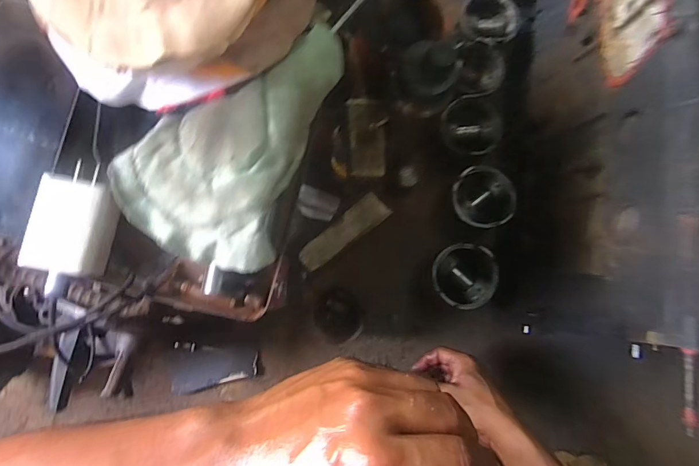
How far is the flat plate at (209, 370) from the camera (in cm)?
61.0
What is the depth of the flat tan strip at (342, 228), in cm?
64.5
